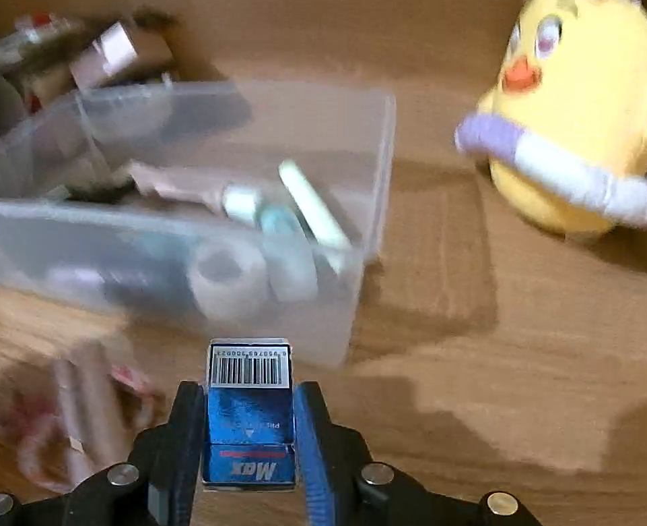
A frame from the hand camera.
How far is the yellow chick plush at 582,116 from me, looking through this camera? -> about 19.4 centimetres
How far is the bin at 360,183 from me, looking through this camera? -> about 29.6 centimetres
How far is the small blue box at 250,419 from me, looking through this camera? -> about 11.6 centimetres
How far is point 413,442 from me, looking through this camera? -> about 16.2 centimetres
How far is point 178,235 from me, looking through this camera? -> about 14.9 centimetres
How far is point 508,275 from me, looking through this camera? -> about 24.0 centimetres
